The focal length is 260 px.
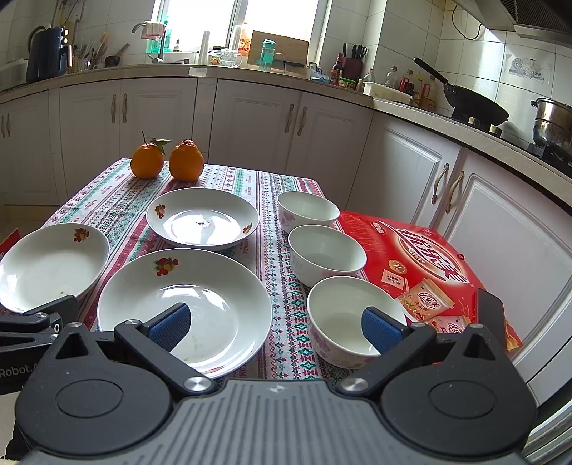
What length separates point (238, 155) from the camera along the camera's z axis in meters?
1.21

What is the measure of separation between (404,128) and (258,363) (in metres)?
1.03

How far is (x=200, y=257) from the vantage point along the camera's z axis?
12.78 inches

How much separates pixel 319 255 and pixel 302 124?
0.96 m

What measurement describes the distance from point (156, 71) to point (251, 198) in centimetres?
86.6

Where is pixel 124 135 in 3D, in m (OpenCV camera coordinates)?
(-0.724, -0.523, 1.045)

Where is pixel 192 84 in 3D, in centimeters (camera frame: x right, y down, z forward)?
(-37.1, -70.3, 97.3)

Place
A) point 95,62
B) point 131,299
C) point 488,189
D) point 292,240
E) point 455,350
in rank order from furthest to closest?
1. point 95,62
2. point 488,189
3. point 292,240
4. point 131,299
5. point 455,350

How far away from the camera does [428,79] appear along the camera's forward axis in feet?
3.92

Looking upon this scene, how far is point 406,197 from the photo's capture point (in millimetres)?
916

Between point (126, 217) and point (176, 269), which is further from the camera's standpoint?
point (126, 217)

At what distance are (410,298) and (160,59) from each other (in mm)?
1598

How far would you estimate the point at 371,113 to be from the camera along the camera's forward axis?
1.14m

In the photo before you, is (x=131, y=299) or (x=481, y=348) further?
(x=131, y=299)

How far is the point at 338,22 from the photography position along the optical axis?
48.70 inches

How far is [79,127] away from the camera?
95.6 cm

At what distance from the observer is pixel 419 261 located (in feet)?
1.62

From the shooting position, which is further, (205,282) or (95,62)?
(95,62)

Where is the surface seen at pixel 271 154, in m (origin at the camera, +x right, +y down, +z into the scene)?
(-0.025, -0.433, 1.223)

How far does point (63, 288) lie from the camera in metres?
0.25

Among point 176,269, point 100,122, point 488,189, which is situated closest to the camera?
point 176,269

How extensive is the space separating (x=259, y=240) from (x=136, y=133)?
102.6 cm

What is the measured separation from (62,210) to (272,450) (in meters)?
0.55
